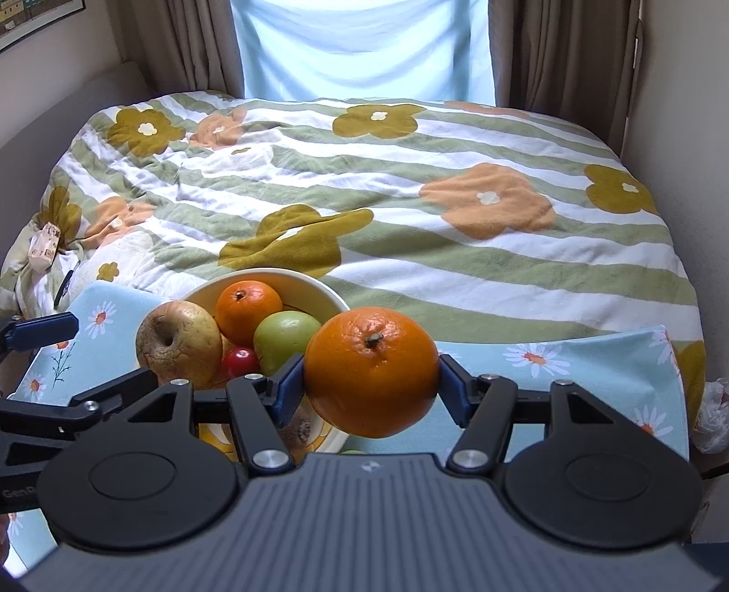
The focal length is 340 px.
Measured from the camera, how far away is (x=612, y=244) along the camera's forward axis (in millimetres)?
536

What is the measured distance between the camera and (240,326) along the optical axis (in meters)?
0.250

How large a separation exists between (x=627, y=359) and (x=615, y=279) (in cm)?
32.0

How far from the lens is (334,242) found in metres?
0.600

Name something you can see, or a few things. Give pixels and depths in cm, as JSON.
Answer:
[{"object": "big orange", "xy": [371, 370], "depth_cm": 11.2}, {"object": "daisy-print cloth", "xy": [591, 364], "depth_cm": 24.7}]

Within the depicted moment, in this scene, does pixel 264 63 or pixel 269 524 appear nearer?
pixel 269 524

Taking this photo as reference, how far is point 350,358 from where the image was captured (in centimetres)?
11.4

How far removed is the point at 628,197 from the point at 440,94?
927mm

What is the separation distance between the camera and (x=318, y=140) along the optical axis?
90.7 centimetres

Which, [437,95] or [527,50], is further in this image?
[437,95]

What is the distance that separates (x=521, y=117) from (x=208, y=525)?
117.8cm

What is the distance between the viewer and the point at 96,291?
34.9cm

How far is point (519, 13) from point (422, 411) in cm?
133.7

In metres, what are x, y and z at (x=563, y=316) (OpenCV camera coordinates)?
(0.301, 0.056, 0.461)

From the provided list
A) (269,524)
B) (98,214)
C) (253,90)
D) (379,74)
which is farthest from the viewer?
(253,90)

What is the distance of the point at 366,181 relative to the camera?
756mm

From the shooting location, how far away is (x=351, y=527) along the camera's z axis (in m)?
0.041

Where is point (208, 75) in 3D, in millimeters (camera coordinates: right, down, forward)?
(-745, -952, 1247)
